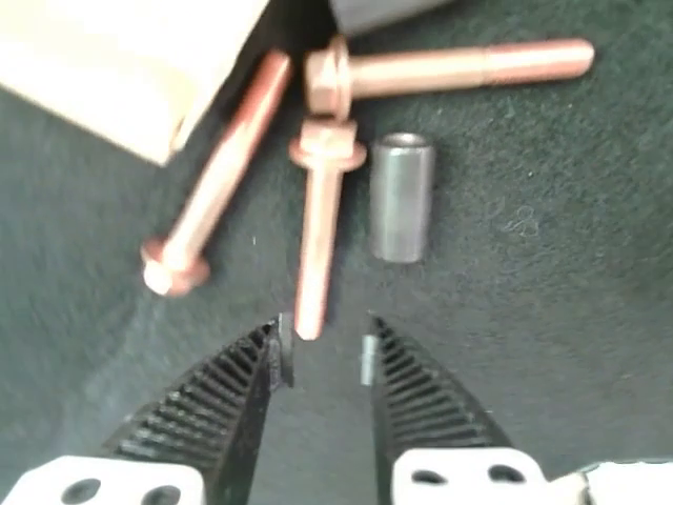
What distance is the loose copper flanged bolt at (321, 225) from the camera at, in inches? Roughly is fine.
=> 5
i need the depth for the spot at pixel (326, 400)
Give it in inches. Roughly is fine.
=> 7
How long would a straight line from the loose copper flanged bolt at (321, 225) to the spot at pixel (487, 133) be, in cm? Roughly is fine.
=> 5
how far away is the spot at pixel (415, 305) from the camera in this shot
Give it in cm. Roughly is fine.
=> 16
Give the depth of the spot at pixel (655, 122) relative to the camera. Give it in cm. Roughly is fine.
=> 13
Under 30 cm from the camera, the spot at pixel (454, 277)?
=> yes
